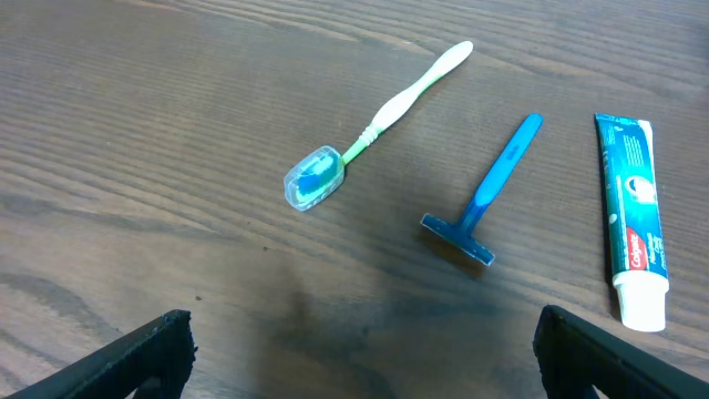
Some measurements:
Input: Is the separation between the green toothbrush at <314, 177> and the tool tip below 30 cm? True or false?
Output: True
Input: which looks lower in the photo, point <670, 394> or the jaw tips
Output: Point <670, 394>
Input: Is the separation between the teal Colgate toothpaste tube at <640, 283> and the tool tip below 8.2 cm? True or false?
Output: False
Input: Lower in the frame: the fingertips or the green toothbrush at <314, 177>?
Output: The fingertips
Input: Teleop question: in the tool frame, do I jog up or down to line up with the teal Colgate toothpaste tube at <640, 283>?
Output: Down
